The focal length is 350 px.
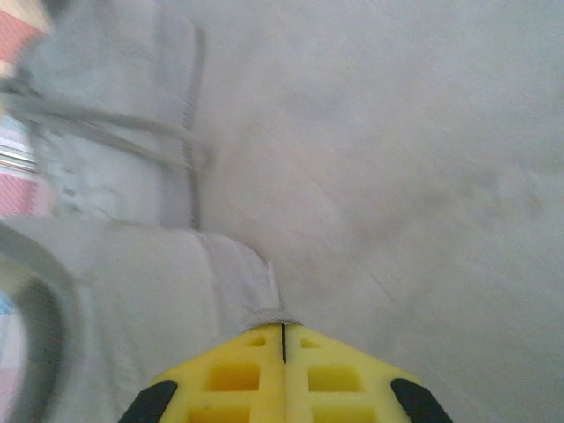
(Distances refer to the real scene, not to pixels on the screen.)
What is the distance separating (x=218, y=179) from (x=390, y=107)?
4.76 inches

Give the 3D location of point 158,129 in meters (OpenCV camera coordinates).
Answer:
(-0.079, -0.055, 0.228)

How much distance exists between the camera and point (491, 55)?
0.410 ft

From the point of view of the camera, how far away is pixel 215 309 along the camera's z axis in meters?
0.138

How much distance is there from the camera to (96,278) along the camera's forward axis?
116 millimetres

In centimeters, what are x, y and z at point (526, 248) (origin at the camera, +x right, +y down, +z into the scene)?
(7.6, 1.1, 10.5)

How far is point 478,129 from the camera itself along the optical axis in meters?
0.122

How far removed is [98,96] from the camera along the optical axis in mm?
214

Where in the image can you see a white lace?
(110, 116)

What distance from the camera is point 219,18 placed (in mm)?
279

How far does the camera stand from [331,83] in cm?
17.7

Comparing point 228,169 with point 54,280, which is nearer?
point 54,280

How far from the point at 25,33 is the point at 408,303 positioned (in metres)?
0.542

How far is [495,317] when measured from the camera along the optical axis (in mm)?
107

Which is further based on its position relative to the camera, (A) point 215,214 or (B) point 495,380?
(A) point 215,214

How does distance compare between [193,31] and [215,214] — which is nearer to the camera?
[215,214]

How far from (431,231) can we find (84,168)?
0.190 metres

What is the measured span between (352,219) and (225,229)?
89 millimetres
